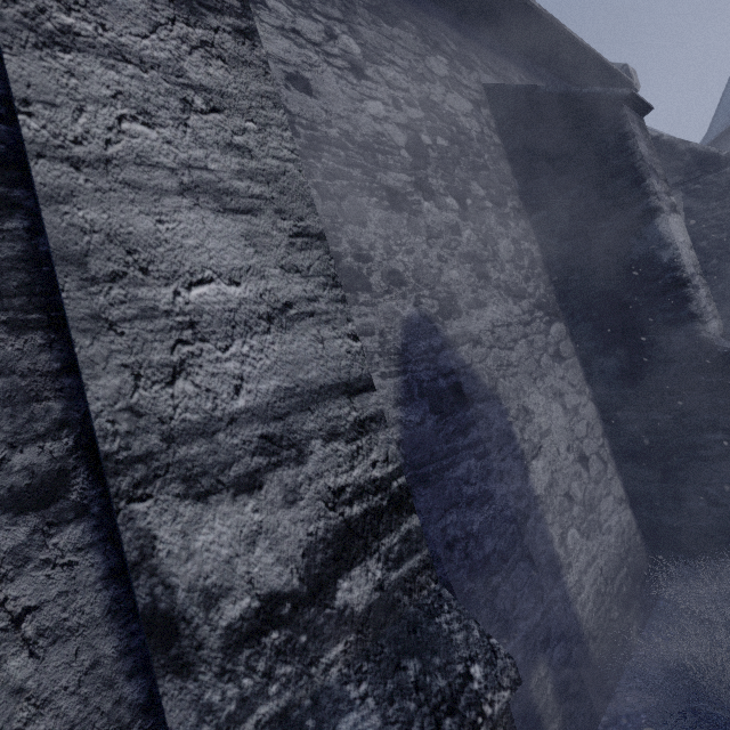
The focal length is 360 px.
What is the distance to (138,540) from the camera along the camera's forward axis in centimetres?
62

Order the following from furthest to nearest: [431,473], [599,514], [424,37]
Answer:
[424,37], [599,514], [431,473]

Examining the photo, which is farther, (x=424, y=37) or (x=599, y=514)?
(x=424, y=37)

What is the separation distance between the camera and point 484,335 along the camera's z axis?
3109 mm

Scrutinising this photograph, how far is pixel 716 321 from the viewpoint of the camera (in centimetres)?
343

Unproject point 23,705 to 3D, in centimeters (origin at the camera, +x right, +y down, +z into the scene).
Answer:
(-111, 110, 118)

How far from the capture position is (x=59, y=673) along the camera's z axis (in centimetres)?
125

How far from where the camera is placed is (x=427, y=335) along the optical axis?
2.70 meters

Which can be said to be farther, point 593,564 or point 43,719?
point 593,564

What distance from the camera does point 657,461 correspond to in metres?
3.67

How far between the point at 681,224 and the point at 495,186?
181 centimetres

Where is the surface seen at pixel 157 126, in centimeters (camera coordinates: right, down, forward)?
(-48, -56, 85)

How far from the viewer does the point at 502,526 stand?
268 cm

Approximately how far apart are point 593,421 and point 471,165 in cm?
294

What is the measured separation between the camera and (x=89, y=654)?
1.30 m

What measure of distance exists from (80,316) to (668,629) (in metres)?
4.74

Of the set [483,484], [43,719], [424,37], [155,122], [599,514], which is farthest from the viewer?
[424,37]

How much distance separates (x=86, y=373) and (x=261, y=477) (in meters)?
0.37

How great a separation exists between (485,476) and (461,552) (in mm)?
572

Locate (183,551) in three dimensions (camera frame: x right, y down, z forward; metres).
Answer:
(-0.32, 0.33, 0.65)

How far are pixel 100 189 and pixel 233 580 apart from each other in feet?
2.67

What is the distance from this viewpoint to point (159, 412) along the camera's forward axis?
27.1 inches

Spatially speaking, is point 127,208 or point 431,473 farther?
point 431,473
